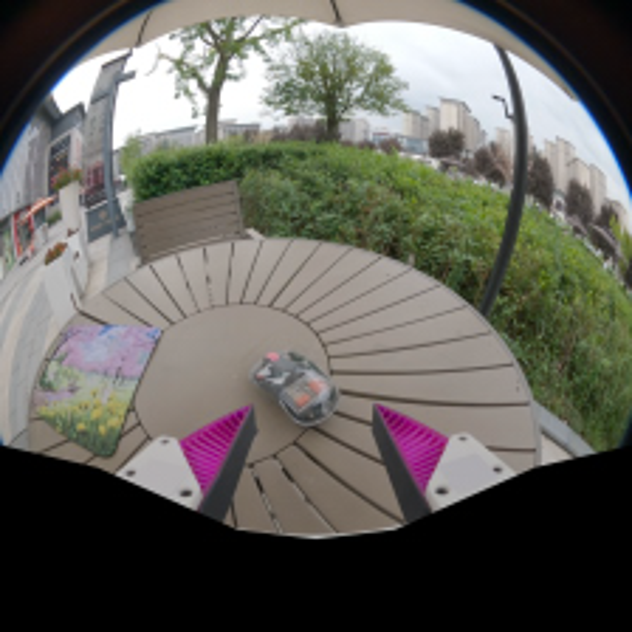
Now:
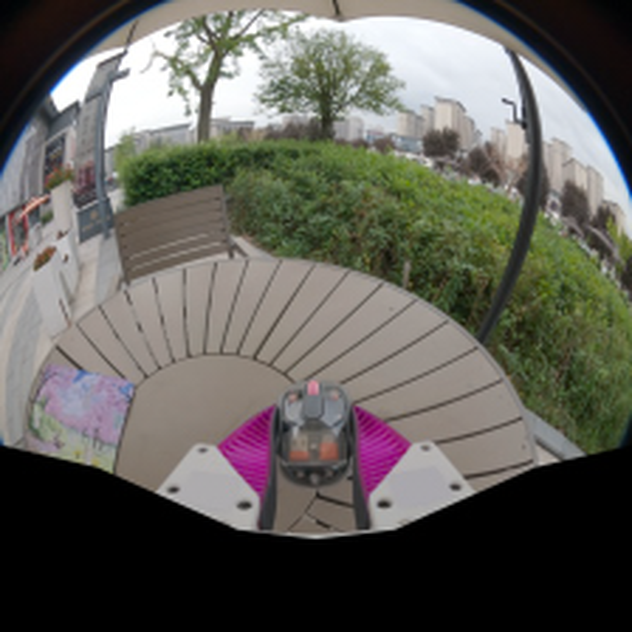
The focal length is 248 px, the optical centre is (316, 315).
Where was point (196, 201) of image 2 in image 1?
[210, 195]
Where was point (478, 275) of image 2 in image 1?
[478, 265]
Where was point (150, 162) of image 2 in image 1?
[161, 162]
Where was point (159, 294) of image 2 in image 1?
[182, 265]
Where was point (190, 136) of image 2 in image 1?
[196, 139]
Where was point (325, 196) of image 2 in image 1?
[332, 194]
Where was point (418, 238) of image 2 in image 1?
[421, 232]
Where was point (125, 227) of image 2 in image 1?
[142, 218]
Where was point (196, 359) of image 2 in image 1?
[218, 309]
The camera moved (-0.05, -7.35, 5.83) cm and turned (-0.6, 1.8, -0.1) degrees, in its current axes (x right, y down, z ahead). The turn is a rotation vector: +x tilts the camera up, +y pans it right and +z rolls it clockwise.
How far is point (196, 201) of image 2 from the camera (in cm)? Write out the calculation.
Same point in image 1: (210, 195)
Lens distortion: too large to triangulate
Depth by eye ≈ 84.6 cm
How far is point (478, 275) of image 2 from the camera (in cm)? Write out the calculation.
Same point in image 1: (478, 265)
Lens distortion: too large to triangulate
Depth by eye ≈ 119.9 cm
